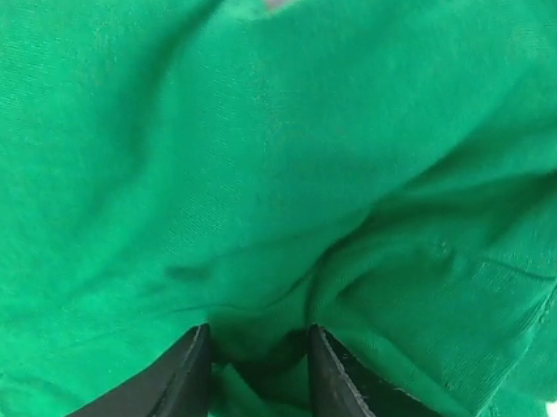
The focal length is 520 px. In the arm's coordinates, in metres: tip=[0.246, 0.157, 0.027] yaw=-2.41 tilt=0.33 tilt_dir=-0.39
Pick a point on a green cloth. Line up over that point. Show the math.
Green cloth: pixel (416, 164)
Where the gripper would land: (259, 333)
Error right in the picture ≈ 0.035 m
Error up in the picture ≈ 0.057 m
Picture right, in the arm's axes = (cos(yaw), sin(yaw)) = (cos(-2.41), sin(-2.41)) = (-0.744, -0.668)
Picture up, in the arm's axes = (-sin(yaw), cos(yaw)) = (0.668, -0.744)
Move = error right × picture right + error up × picture up = 0.035 × (-0.744, -0.668) + 0.057 × (0.668, -0.744) = (0.012, -0.066) m
New position = tip + move = (0.246, 0.157) + (0.012, -0.066) = (0.258, 0.091) m
Length of the move = √(0.012² + (-0.066)²) = 0.067 m
Already lined up (within 0.02 m)? 0.067 ≥ 0.02, so no
